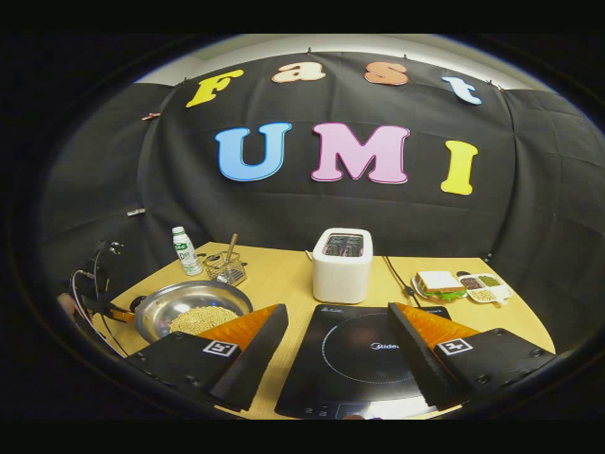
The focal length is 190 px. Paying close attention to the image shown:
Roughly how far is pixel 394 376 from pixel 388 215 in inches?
24.03

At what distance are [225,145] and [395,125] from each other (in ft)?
2.277

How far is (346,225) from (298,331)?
493 mm

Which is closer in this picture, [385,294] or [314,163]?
[385,294]

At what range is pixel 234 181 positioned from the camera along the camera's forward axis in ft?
2.505

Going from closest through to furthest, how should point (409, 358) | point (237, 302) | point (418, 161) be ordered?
point (409, 358)
point (237, 302)
point (418, 161)

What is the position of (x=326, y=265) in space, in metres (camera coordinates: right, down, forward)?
(0.045, 0.081, 0.354)

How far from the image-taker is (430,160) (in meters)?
0.533

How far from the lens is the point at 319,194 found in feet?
2.283

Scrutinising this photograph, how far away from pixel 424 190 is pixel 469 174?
0.238m

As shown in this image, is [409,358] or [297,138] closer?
[409,358]

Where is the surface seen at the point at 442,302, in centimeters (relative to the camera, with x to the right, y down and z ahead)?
(31.6, 19.6, 31.3)

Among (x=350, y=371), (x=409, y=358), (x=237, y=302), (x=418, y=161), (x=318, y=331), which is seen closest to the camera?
(x=409, y=358)

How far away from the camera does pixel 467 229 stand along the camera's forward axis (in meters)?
0.569

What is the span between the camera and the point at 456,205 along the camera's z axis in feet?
1.822

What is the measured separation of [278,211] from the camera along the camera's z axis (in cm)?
76.1

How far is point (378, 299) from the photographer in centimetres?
38.3

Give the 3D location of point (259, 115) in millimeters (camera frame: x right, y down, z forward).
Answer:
(-206, -528, 637)

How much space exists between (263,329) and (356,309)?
270 millimetres

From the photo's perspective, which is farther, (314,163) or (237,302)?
(314,163)

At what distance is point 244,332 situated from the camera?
9.4 cm

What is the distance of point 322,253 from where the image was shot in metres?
0.372

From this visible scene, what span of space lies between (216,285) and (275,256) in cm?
31.3
